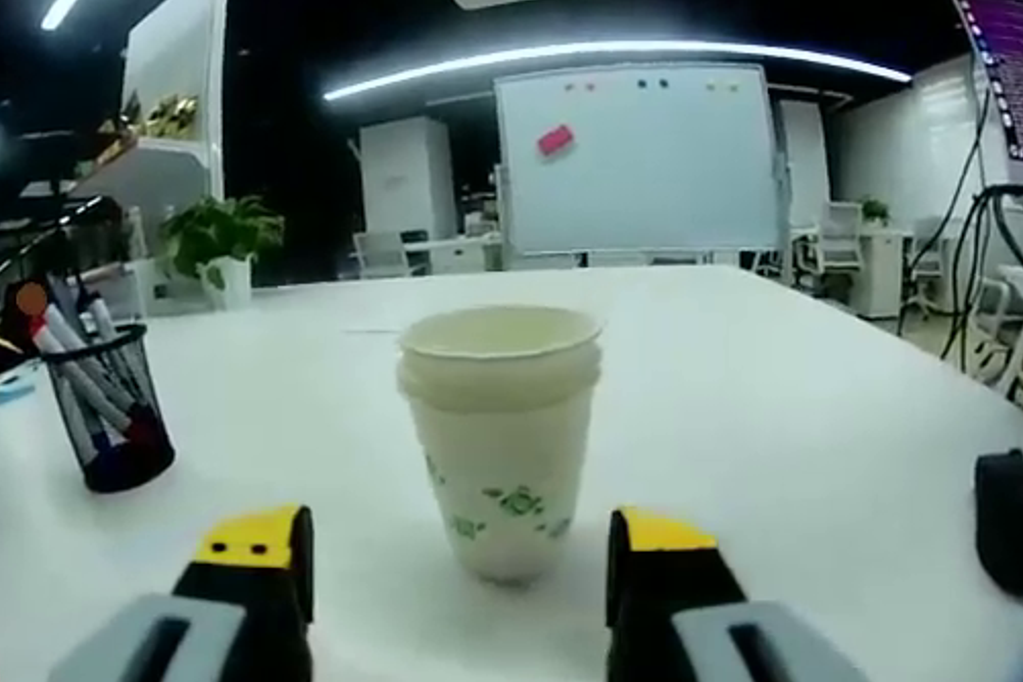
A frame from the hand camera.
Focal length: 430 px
Would a gripper moving from the white paper cup to the potted plant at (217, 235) need to go rightward in the frame?
Answer: No
To swap the potted plant and the white paper cup, which way should someone at the camera slide the white paper cup, left or right?
Answer: Left
If you cropped rows off the bottom of the photo one at a time, which of the potted plant or the white paper cup would disappear first?
Answer: The white paper cup
